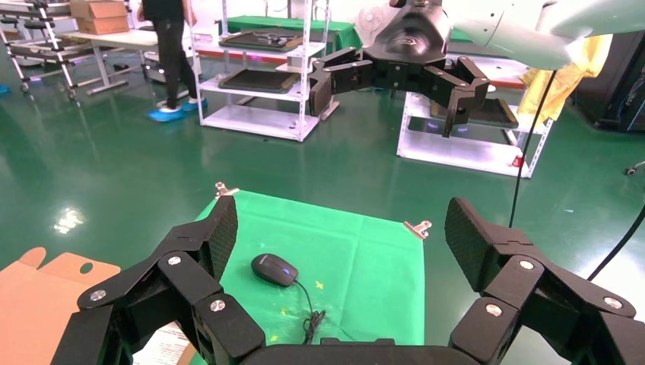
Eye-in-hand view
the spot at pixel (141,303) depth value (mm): 96
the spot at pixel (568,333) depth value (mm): 97
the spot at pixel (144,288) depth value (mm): 101
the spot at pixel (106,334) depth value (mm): 79
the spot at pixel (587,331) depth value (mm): 92
